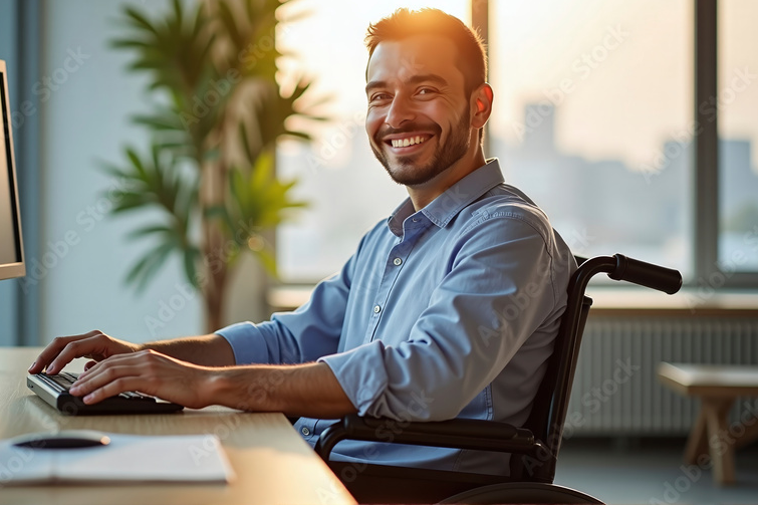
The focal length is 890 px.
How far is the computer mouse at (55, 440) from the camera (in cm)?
97.4
